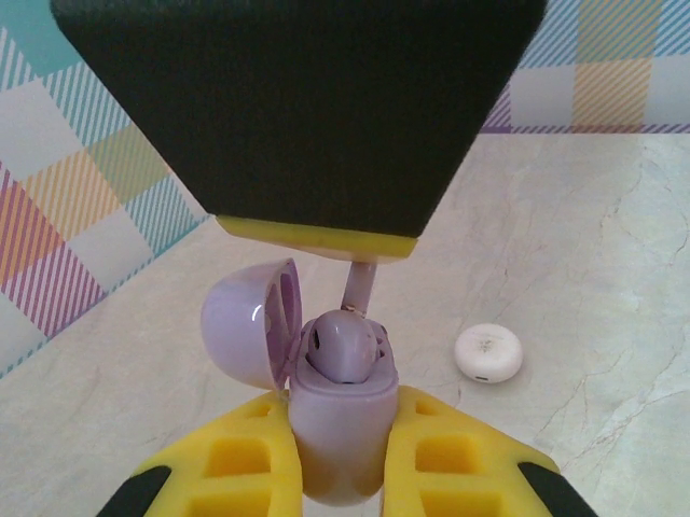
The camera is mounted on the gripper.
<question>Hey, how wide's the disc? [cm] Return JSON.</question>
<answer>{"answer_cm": 4.9}</answer>
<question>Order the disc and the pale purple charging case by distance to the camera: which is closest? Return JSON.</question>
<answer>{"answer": "pale purple charging case"}</answer>
